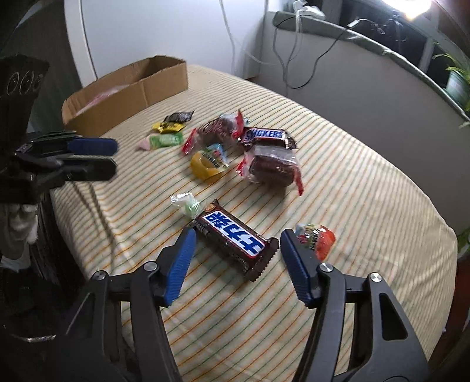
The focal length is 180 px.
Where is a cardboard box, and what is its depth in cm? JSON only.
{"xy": [155, 78], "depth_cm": 25.8}
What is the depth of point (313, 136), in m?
0.253
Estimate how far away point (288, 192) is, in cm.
19.5
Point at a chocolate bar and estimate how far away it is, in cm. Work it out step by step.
Position in the image: (216, 223)
Edges: (206, 207), (267, 264)
Size in pixels = √((267 - 206)² + (264 - 207)²) = 83 px
Real size ≈ 7.1 cm
Depth = focal length · real size / size in pixels = 180 · 7.1 / 83 = 15.4 cm
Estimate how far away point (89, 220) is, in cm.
15.7
